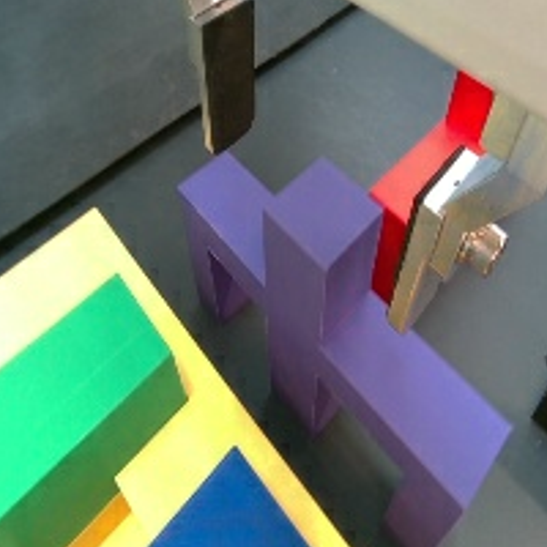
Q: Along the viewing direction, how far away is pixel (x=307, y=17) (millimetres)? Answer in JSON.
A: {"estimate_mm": 386}
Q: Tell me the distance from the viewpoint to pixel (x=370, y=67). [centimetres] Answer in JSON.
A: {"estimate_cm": 37.4}
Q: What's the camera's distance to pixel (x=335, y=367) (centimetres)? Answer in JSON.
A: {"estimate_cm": 15.7}
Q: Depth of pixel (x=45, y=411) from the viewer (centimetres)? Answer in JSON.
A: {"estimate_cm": 13.4}
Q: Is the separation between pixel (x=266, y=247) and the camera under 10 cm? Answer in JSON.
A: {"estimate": false}
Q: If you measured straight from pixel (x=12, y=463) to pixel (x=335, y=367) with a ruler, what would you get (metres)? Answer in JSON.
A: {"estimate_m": 0.106}
